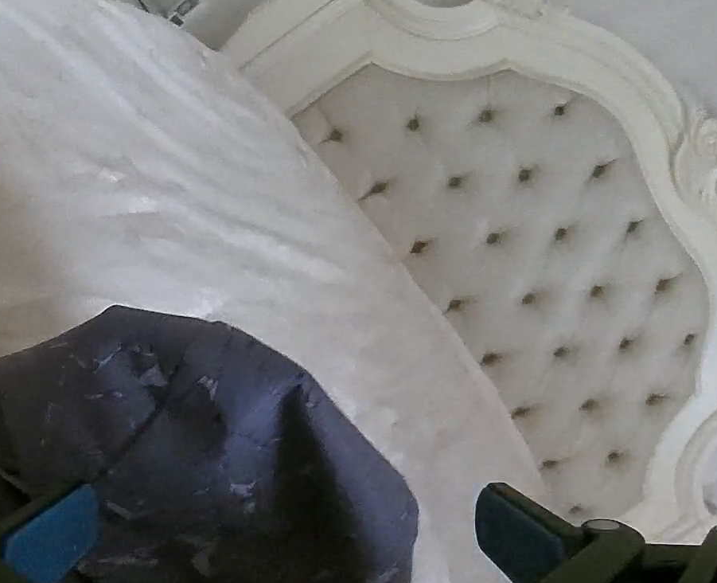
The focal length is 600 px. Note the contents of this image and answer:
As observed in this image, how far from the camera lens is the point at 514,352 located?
1.388 meters

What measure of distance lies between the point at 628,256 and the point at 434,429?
2.285 feet

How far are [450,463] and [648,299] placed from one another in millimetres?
722

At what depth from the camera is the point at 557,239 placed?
4.392ft

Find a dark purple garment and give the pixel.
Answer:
[176,424]

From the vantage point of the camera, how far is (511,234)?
1.349m

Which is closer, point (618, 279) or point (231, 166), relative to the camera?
point (231, 166)

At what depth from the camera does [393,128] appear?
134.5cm

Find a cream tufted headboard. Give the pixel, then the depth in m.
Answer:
(533, 235), 1.344 m

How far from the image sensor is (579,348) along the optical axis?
4.500 ft

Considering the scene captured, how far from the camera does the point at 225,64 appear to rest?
1.117 meters

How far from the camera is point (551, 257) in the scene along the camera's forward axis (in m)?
1.347

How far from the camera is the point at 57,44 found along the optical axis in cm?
57.1

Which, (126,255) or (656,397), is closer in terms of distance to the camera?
(126,255)

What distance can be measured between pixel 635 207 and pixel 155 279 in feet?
3.843

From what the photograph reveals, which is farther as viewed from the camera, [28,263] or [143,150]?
[143,150]

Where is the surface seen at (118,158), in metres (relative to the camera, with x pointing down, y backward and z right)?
(-0.141, -0.568, -0.239)

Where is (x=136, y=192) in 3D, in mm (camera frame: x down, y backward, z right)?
(-102, -564, -217)

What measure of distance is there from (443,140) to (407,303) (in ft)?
1.328
